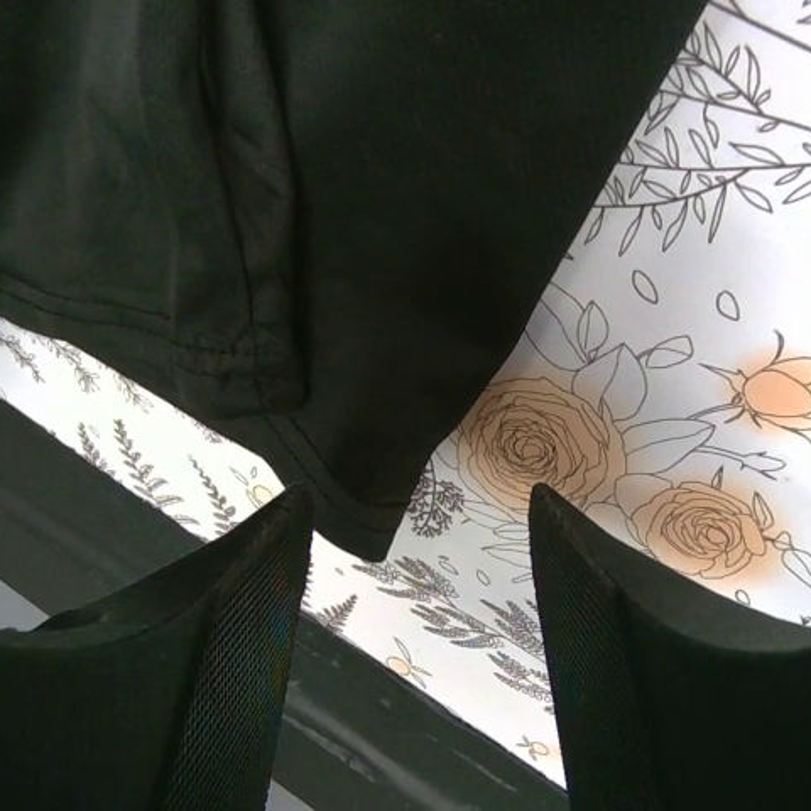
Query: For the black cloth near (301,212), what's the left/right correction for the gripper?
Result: Roughly 2.4 cm left for the black cloth near (301,212).
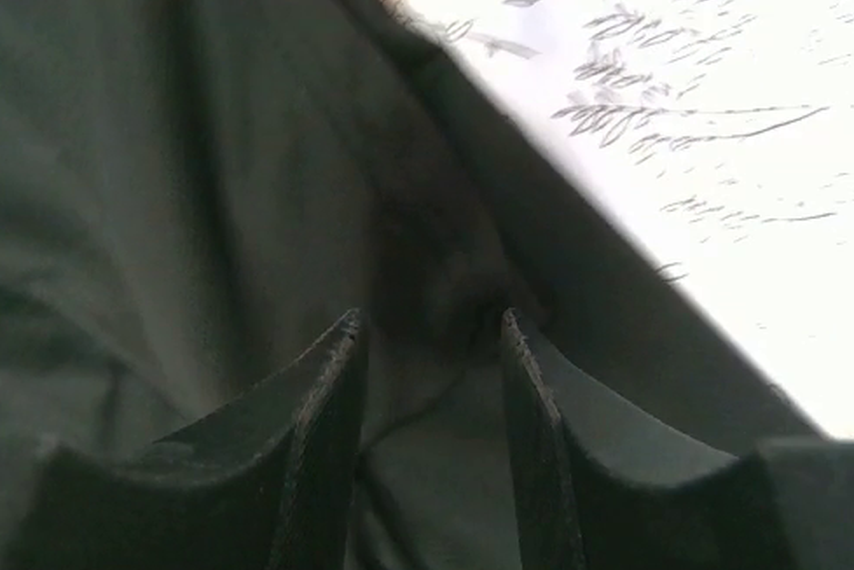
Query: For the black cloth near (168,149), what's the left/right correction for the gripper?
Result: Roughly 6.5 cm left for the black cloth near (168,149).
